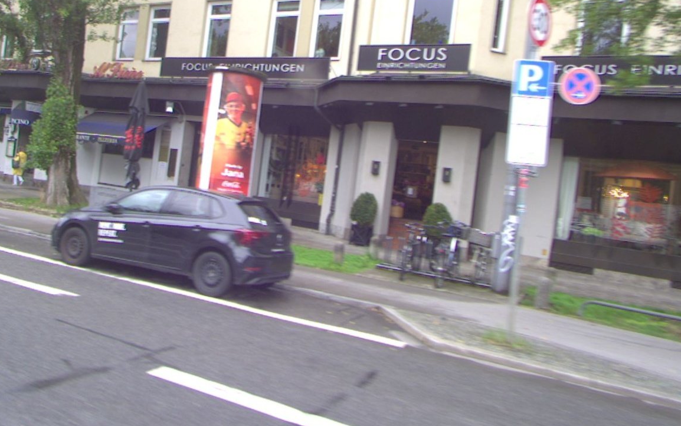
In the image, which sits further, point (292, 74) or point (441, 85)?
point (292, 74)

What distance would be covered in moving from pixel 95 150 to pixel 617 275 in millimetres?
19725

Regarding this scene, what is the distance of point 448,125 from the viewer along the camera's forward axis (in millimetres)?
16497

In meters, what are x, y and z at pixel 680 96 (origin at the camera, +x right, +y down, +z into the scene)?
(7.76, -2.61, 14.37)

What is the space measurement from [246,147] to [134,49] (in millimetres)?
14336

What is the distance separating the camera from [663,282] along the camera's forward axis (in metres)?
15.7

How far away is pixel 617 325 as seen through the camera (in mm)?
9764

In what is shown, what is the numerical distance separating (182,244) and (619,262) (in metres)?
12.3

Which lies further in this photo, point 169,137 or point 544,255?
point 169,137

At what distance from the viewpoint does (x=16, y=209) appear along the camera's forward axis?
15113 mm

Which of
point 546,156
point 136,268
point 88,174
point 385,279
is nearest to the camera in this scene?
point 546,156

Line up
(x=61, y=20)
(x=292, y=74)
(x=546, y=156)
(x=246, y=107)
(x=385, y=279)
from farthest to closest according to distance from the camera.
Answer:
1. (x=292, y=74)
2. (x=61, y=20)
3. (x=246, y=107)
4. (x=385, y=279)
5. (x=546, y=156)

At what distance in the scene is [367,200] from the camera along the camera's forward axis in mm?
16819

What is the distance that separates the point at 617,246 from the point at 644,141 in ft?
14.2

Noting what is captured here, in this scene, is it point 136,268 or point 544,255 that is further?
point 544,255

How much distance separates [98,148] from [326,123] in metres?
10.8

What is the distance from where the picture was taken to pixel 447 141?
16.6m

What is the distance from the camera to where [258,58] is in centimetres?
2060

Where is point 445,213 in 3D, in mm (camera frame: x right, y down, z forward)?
(2764, -10, 16102)

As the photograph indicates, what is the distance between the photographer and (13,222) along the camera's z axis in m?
12.9

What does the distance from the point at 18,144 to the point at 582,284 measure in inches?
884

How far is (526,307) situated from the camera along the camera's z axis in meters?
10.5

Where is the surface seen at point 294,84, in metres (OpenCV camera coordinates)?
(-1.56, -4.17, 19.31)
